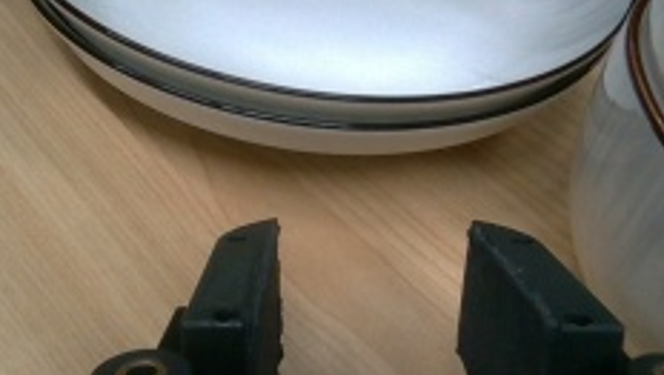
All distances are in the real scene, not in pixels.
(1) How far off is the spot at pixel (224, 193) from the spot at pixel (550, 313)?
Solution: 0.103 metres.
(2) Which is the closer of the two, the spot at pixel (164, 293) or the spot at pixel (224, 193)?
Solution: The spot at pixel (164, 293).
(3) Does the spot at pixel (321, 38) fall at a range of less than 0.4 metres from the camera? Reply YES or NO.
Solution: YES.
(4) Quick check: how far is the spot at pixel (67, 279) from the spot at pixel (164, 293)?
Solution: 0.022 metres.
